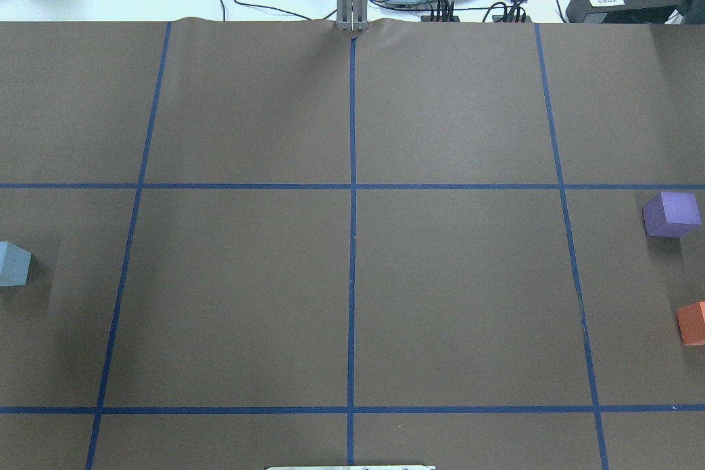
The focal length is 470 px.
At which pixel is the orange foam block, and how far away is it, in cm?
(701, 323), 75.8 cm
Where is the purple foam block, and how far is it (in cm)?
(668, 214), 82.2 cm
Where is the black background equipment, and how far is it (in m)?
(691, 12), 1.147 m
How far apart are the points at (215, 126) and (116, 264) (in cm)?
32.6
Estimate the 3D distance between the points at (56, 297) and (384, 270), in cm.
57.6
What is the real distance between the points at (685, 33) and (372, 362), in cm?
99.4
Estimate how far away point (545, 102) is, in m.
0.976
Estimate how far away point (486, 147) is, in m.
0.934
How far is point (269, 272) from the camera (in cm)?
83.9
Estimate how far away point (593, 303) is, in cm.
82.4
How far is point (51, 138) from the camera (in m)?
0.931
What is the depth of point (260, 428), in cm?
75.0
